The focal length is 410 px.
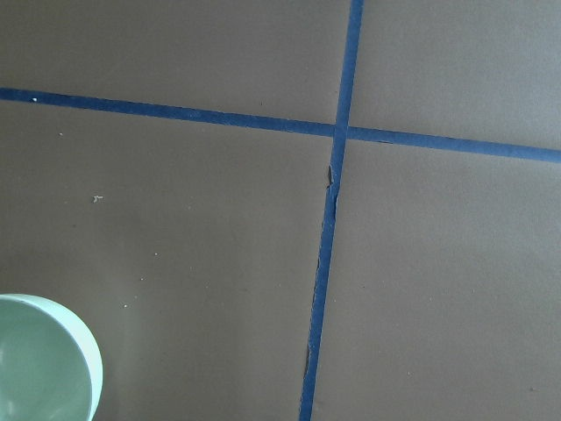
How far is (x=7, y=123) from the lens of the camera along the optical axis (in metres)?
0.332

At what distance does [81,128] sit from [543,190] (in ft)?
1.248

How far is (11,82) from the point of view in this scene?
1.085 feet

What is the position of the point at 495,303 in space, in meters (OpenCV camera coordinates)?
(0.177, 0.078, 0.334)

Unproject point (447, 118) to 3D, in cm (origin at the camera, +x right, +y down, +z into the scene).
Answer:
(13.4, -7.3, 32.7)

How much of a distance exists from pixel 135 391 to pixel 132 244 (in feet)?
0.412

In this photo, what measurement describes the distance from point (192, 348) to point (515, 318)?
10.62 inches

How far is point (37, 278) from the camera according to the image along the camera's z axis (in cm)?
33.9

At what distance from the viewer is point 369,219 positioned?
0.332 metres

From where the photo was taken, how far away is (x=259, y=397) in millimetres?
341

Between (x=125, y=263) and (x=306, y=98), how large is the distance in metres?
0.201

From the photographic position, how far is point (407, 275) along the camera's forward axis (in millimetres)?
334

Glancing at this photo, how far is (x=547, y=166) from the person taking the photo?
0.328 meters

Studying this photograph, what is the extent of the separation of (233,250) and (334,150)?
0.116 m

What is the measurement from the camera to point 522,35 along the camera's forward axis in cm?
32.3

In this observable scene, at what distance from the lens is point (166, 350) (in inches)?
13.40

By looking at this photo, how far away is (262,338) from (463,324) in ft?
0.547

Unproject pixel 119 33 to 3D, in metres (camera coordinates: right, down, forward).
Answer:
(-0.131, -0.142, 0.328)
